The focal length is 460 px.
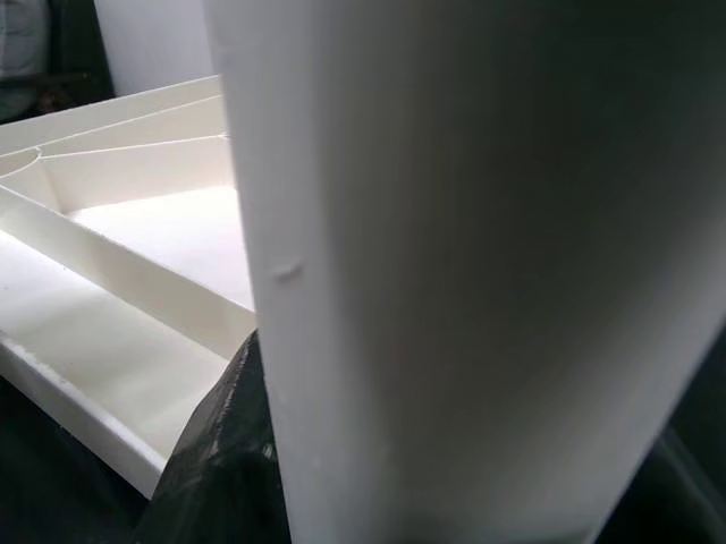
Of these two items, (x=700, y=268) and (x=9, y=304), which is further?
(x=9, y=304)

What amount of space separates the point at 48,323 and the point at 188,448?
6.22 inches

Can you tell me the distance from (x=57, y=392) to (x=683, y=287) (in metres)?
0.15

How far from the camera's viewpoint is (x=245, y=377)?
0.07 m

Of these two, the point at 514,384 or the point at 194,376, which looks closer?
the point at 514,384

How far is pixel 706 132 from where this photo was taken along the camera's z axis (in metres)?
0.05

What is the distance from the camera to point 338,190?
0.05 metres

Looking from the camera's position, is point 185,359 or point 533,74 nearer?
point 533,74

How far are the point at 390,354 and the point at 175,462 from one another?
33mm

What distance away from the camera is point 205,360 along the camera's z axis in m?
0.16

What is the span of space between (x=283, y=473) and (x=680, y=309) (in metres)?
0.06

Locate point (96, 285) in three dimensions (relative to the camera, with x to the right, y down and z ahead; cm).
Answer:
(-11.8, 0.9, 20.4)

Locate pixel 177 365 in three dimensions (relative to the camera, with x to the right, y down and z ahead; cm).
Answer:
(-6.3, 3.4, 15.7)

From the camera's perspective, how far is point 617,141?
0.145ft

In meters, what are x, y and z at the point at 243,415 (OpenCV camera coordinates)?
(-0.016, 0.021, 0.063)

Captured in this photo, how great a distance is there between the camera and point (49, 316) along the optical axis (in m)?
0.19

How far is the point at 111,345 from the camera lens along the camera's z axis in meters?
0.17

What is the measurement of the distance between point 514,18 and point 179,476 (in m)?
0.06

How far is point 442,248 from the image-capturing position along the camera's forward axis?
4.8 cm

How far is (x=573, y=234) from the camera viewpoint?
48mm

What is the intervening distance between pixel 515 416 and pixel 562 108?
36 millimetres
